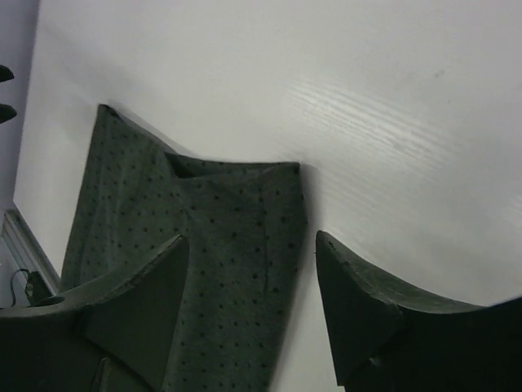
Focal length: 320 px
The sideways correction needed to align the end effector with the dotted cloth at x=145, y=193 is 13cm to the left.
The dotted cloth at x=145, y=193 lies at roughly 38cm from the camera.
